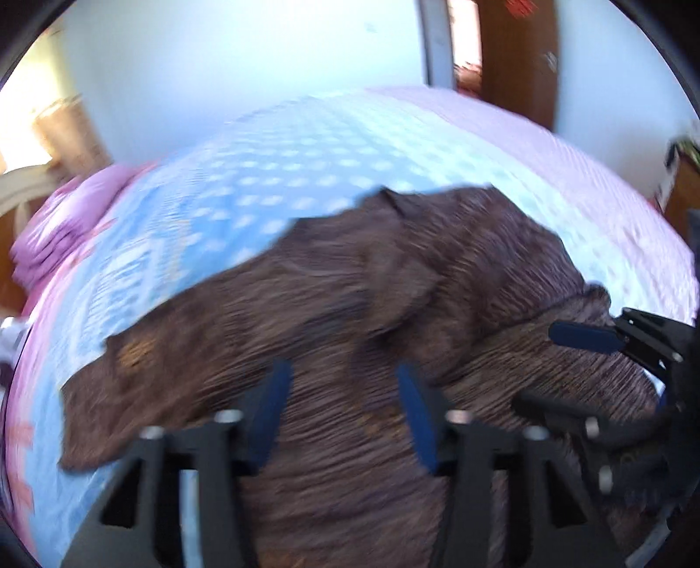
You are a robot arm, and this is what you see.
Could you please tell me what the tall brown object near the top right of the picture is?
It is a brown door.
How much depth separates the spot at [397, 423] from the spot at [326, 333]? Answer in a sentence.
The spot at [326, 333] is farther by 4 centimeters.
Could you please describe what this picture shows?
A brown garment lies rumpled on a bed with a blue, white and pink patterned cover, with black and blue gripper fingers in the foreground.
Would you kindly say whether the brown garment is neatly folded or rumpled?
Rumpled and bunched up.
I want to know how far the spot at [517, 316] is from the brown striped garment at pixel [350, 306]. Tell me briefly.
Best guess: 14 centimeters.
